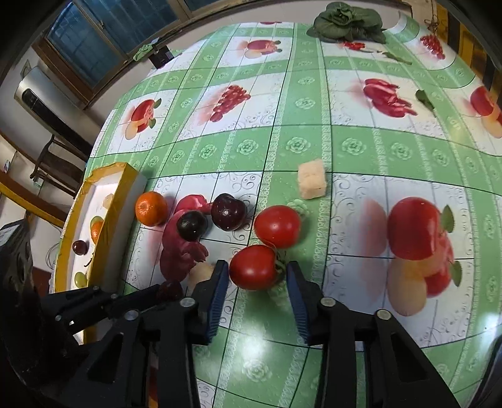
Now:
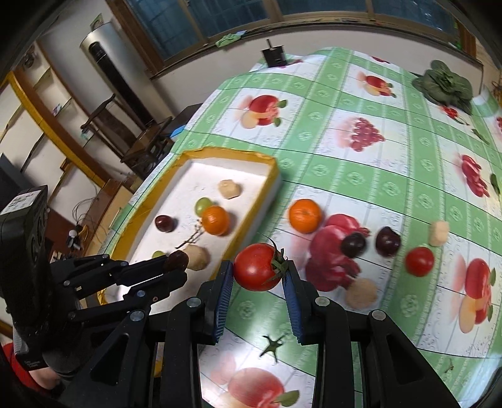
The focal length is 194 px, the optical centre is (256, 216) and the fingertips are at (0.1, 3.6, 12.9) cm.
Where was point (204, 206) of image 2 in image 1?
[93, 224]
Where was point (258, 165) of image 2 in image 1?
[119, 174]
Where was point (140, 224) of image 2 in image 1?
[68, 254]
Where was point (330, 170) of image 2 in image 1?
[185, 153]
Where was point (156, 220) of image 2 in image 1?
[73, 247]
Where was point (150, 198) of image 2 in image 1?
[69, 229]
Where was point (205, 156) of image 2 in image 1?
[98, 178]
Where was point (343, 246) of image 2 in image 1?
[179, 230]
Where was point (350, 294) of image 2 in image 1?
[189, 282]
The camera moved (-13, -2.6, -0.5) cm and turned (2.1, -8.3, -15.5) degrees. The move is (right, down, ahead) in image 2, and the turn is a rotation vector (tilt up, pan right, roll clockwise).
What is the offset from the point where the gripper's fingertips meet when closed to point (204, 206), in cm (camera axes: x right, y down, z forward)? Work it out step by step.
Match in image 1: (93, 224)
Lens distortion: too large to triangulate
Estimated depth ≈ 24.5 cm
Right of the camera = (x - centre x) × depth / focal length = (204 - 256) × 24.5 / 194 = -6.6 cm
Down from the camera = (y - centre y) × depth / focal length = (206 - 216) × 24.5 / 194 = -1.3 cm
From the fingertips = (right, down, depth) - fingertips = (-6.6, -1.3, 24.5) - (0.1, 3.6, 12.9) = (-6.7, -4.9, 11.6) cm
Would the fingertips close on that exact spot? no
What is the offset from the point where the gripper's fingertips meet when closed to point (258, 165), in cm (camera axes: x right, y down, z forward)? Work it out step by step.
Match in image 1: (119, 174)
Lens distortion: too large to triangulate
Estimated depth ≈ 24.8 cm
Right of the camera = (x - centre x) × depth / focal length = (258 - 256) × 24.8 / 194 = 0.3 cm
Down from the camera = (y - centre y) × depth / focal length = (165 - 216) × 24.8 / 194 = -6.5 cm
From the fingertips = (right, down, depth) - fingertips = (0.3, -6.5, 24.8) - (0.1, 3.6, 12.9) = (0.2, -10.1, 11.9) cm
Would the fingertips close on that exact spot? no
